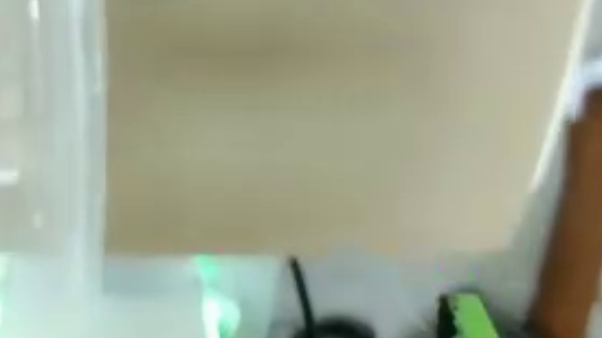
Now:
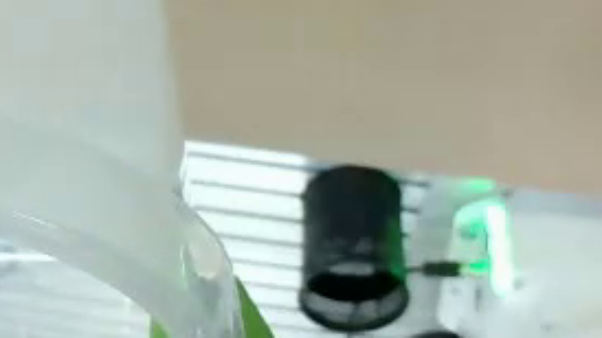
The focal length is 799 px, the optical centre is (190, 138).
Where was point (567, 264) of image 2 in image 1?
out of view
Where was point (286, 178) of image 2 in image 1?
out of view
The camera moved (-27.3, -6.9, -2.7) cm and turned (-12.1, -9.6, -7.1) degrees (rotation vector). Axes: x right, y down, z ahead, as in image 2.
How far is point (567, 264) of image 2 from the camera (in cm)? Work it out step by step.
Match in image 1: out of view, so can't triangulate
Depth ≈ 50.3 cm
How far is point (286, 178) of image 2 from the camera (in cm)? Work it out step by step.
Match in image 1: out of view, so can't triangulate
Depth ≈ 59.2 cm
